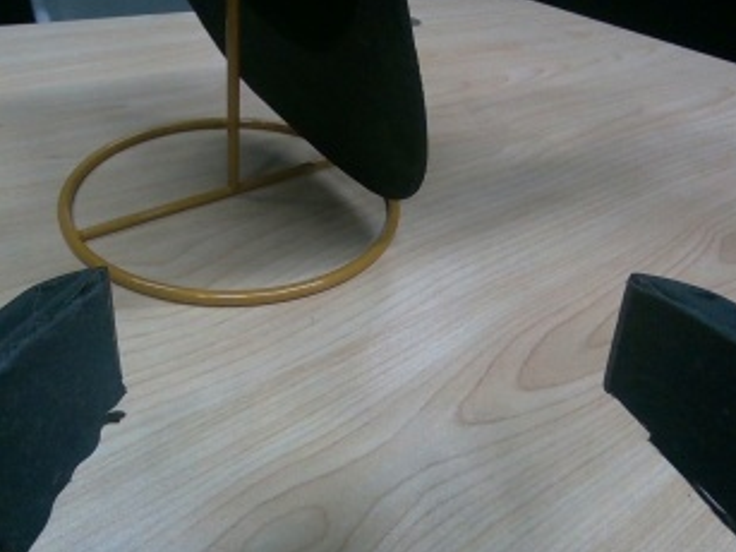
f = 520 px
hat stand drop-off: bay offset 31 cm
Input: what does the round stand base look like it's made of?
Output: It looks like metal wire or rod with a gold-coloured finish.
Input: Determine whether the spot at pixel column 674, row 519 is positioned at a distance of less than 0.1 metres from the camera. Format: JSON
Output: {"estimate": false}
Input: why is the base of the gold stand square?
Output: It's not square, it's a round ring.
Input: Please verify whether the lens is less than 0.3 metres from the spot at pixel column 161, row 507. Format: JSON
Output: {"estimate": true}
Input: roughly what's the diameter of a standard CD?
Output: About 12 cm
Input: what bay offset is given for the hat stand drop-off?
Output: The bay offset is 31 cm.
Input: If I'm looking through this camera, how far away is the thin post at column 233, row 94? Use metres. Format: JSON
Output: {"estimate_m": 0.220}
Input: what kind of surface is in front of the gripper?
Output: It's a light table or desk top with a wood-grain pattern.
